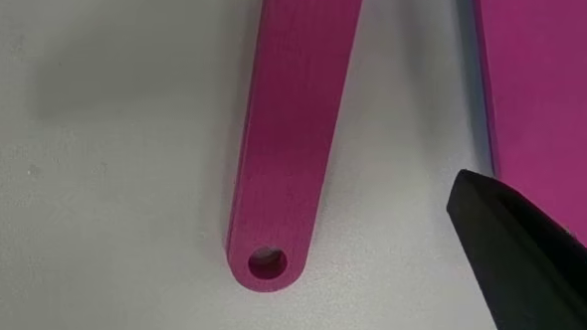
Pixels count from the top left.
Prompt: What's the camera depth reading for point 538,295?
Response: Approximately 10.2 cm

Prompt: What's the camera depth reading for point 11,286?
Response: Approximately 14.8 cm

Prompt: What's the camera depth reading for point 420,36?
Response: Approximately 14.2 cm

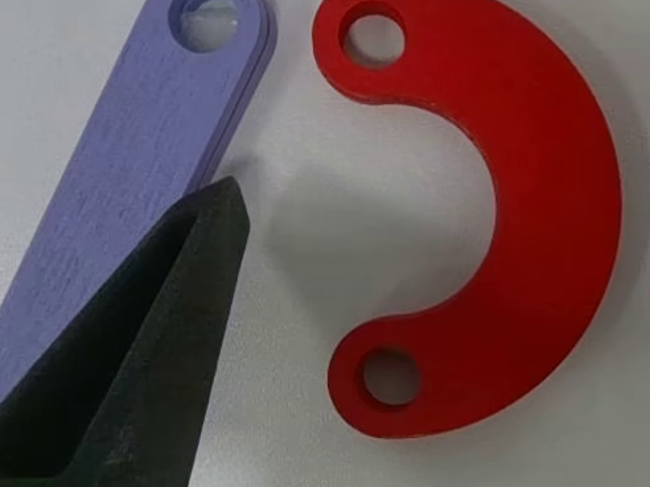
Prompt: What's the camera depth reading for point 105,104?
Response: Approximately 13.6 cm

Prompt: What's the camera depth reading for point 120,442?
Response: Approximately 8.5 cm

Prompt: What's the camera depth reading for point 472,327?
Response: Approximately 12.5 cm

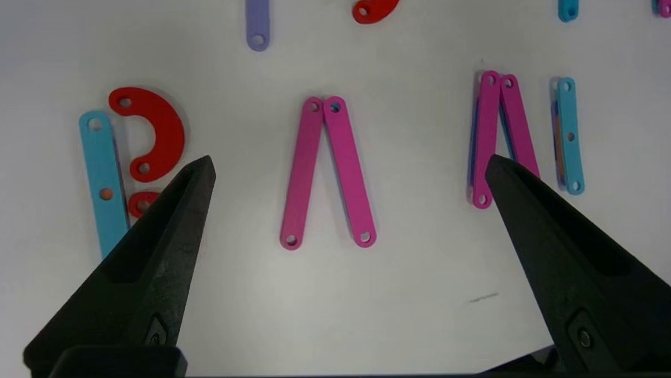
Prompt: What's the camera depth reading for point 494,72?
Response: Approximately 34.3 cm

Prompt: What's the camera depth reading for point 163,258?
Response: Approximately 8.0 cm

Prompt: What's the camera depth reading for point 140,64?
Response: Approximately 27.0 cm

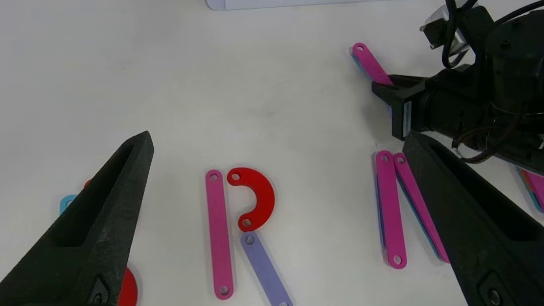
Prompt: What's the camera depth reading for point 185,285?
Response: Approximately 30.6 cm

Prompt: What's the camera depth reading for point 377,250?
Response: Approximately 35.2 cm

Prompt: What's the camera depth reading for point 137,163?
Response: Approximately 10.2 cm

